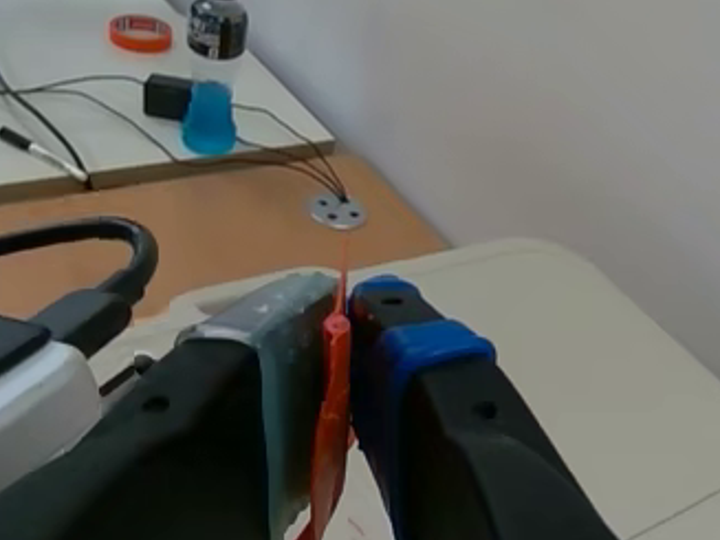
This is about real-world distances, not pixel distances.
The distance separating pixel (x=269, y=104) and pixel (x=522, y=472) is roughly 1249 mm.
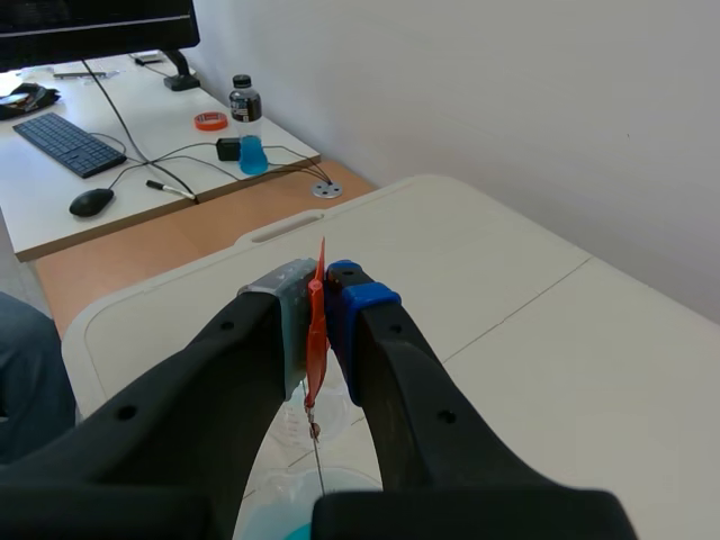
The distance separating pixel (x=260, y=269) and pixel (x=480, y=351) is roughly 257 mm.
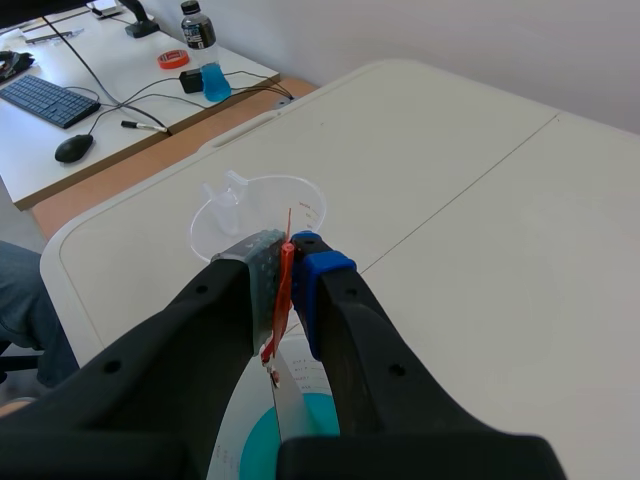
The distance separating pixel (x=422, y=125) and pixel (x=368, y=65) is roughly 178 mm.
